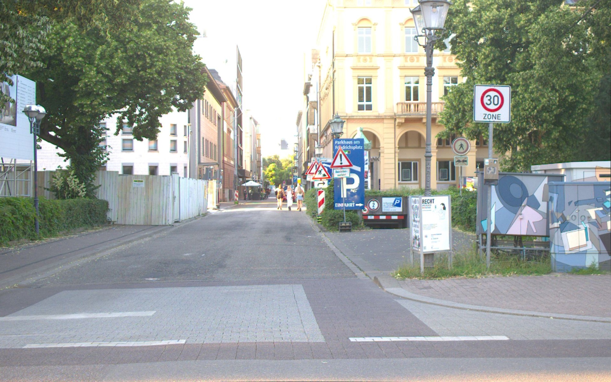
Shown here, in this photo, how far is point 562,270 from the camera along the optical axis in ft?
55.8

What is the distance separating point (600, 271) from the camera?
1680 cm

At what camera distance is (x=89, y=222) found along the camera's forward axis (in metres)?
37.5

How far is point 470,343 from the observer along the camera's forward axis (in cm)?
1017

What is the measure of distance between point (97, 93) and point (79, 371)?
32.1 meters

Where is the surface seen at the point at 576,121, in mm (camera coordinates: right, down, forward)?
(12591, -2992, 50279)

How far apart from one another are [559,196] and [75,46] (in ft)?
78.5

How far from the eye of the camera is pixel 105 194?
43.7m

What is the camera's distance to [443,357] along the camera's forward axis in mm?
9240

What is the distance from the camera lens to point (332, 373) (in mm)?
8328

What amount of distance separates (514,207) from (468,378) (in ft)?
33.0

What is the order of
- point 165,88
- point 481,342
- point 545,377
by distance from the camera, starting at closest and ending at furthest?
point 545,377, point 481,342, point 165,88

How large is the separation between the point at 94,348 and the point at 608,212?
9.59 m

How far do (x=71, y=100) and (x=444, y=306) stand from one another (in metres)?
29.4

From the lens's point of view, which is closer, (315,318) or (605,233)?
(315,318)

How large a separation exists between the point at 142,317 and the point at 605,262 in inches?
308

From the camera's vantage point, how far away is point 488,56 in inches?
2002

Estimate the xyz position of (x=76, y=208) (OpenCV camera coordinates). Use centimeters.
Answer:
(-735, 68, 3536)

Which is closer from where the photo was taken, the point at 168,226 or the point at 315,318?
the point at 315,318

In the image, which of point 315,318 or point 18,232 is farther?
point 18,232

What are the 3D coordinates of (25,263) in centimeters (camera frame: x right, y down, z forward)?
(-545, 150, 2141)

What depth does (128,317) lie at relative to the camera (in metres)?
12.7

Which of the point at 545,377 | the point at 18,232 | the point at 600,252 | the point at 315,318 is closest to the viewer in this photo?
the point at 545,377
